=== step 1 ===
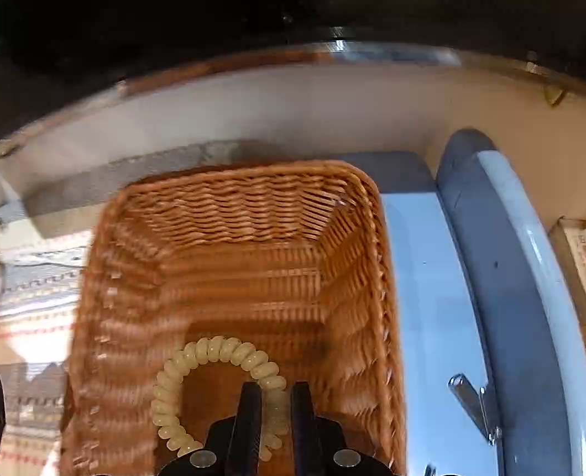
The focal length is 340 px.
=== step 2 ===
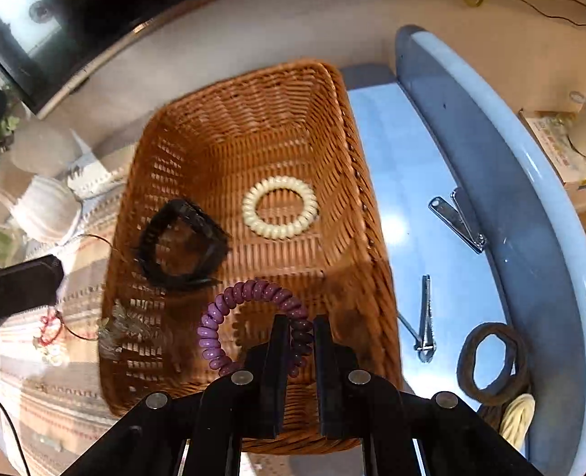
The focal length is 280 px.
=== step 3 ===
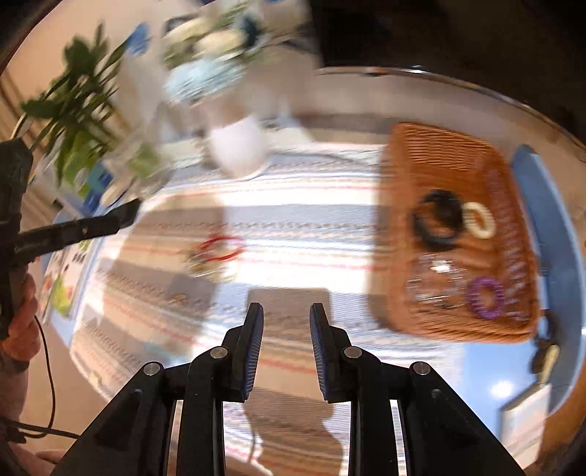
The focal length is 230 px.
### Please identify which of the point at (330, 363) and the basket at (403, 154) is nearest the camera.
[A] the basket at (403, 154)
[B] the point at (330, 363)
B

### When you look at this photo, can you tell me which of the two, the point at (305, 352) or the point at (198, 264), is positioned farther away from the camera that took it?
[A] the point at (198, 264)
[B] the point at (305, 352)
A

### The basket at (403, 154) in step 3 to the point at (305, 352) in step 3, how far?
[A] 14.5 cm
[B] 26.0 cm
B

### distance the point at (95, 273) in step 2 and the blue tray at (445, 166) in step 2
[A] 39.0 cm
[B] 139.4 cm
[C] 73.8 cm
A

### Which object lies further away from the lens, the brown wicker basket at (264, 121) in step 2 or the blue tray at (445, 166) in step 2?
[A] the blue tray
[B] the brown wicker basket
B

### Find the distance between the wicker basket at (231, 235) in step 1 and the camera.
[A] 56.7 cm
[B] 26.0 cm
B

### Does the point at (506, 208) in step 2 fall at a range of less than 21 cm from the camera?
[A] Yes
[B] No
A

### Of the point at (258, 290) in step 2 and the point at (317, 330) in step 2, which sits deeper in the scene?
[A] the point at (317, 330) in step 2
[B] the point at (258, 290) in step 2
B

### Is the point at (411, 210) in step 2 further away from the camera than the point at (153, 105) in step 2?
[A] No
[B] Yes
A

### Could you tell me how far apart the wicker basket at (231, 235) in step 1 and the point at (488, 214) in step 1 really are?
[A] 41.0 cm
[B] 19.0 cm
B

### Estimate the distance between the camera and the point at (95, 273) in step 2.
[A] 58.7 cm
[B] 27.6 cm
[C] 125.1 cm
B

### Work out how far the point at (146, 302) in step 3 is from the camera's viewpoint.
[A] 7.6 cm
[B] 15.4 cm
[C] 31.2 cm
C

